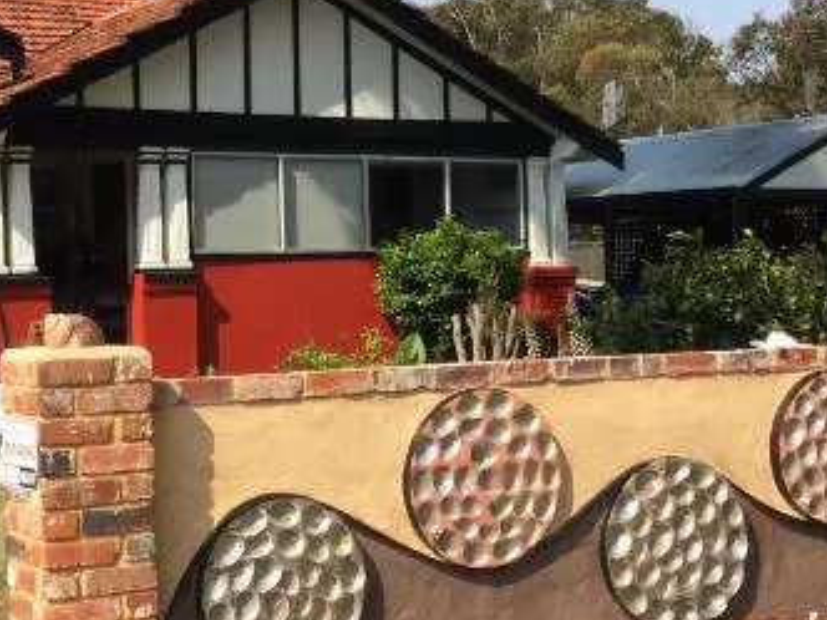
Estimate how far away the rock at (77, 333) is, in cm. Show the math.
Edges: (41, 334), (102, 331)
Actual size ~ 18.1 cm
Size in the image = sqrt((102 - 41)**2 + (334 - 331)**2) = 61 px
Focal length ~ 1710 px
Depth = focal length * actual size / size in the image = 1710 * 18.1 / 61 = 507.4 cm
